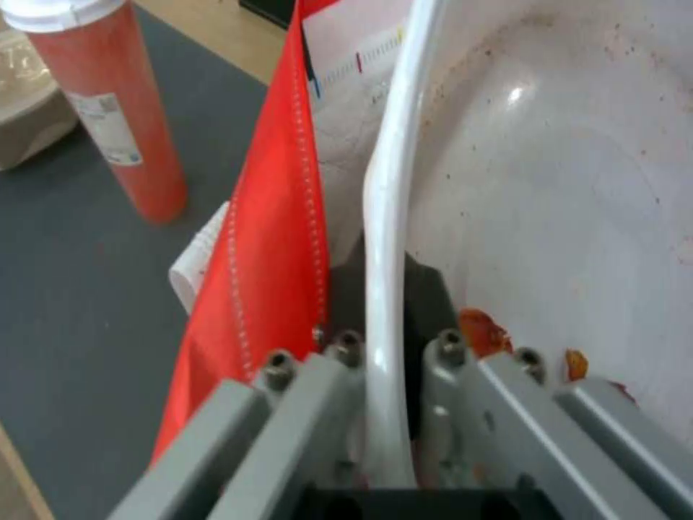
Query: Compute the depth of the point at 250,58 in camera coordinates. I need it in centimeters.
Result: around 56.0 centimeters
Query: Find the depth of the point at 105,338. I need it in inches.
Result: around 13.3 inches
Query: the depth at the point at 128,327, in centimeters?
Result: around 34.3 centimeters
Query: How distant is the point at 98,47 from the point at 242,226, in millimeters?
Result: around 233 millimeters
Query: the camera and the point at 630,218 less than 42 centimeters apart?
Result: yes
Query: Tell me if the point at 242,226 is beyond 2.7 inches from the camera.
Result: yes
